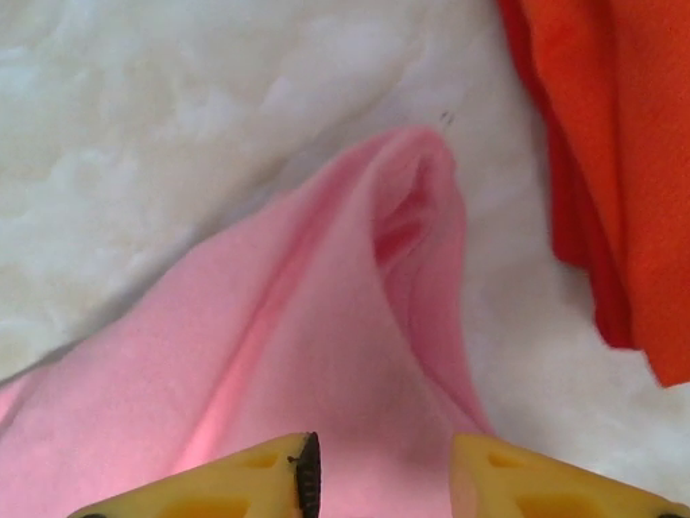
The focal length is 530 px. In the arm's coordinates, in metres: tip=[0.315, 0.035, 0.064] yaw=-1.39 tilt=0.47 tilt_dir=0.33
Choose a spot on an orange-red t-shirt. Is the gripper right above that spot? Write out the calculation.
Orange-red t-shirt: at (677, 132)
Where the gripper would land: (392, 416)
Gap right in the image ≈ 0.059 m
Gap up in the image ≈ 0.060 m
Image right, in the arm's axes = (cos(yaw), sin(yaw)) = (cos(-1.39), sin(-1.39)) = (0.180, -0.984)
Image up, in the arm's axes = (-sin(yaw), cos(yaw)) = (0.984, 0.180)
Move = gap right × image right + gap up × image up = 0.059 × (0.180, -0.984) + 0.060 × (0.984, 0.180) = (0.070, -0.047) m
Goal = tip + move = (0.315, 0.035) + (0.070, -0.047) = (0.385, -0.012) m
Length of the move = √(0.070² + (-0.047)²) = 0.084 m
Lined up (within 0.02 m)? 0.084 ≥ 0.02, so no
